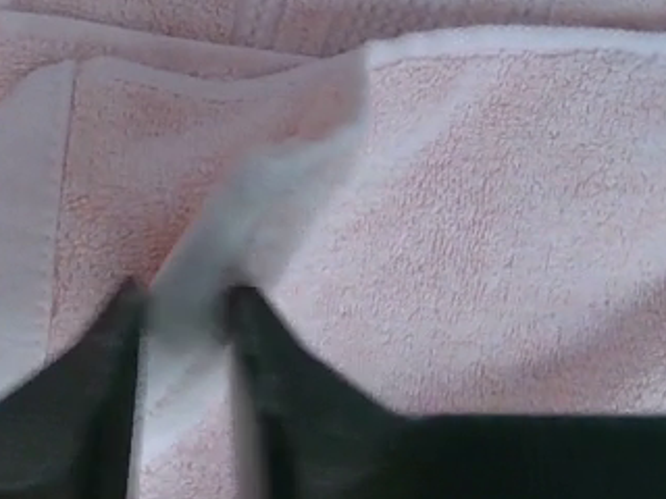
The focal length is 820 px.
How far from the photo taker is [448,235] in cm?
21.3

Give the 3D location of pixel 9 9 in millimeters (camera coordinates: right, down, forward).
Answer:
(-68, -50, 161)

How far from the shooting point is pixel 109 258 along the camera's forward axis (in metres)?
0.179

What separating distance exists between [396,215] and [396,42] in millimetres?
42

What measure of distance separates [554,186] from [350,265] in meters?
0.057

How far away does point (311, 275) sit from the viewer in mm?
201

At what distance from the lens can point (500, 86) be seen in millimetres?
203

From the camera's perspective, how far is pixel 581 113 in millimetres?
214

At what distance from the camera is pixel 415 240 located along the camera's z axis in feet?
0.687

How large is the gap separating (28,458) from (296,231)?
4.67 inches

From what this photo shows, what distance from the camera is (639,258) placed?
237 mm

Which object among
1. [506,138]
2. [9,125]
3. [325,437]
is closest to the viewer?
[325,437]

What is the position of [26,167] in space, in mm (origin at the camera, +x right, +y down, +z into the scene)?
(-67, -18, 170)

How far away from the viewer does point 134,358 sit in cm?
12.0

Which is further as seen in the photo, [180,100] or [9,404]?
[180,100]

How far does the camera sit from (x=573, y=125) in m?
0.214

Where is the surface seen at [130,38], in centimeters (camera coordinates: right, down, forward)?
(-4.4, -4.6, 17.1)

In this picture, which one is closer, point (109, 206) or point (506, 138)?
point (109, 206)

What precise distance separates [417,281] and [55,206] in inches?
3.66

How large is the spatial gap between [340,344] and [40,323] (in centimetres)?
7.6

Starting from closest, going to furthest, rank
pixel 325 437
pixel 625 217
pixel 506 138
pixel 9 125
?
pixel 325 437
pixel 9 125
pixel 506 138
pixel 625 217

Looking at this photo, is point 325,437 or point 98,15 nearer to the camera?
point 325,437
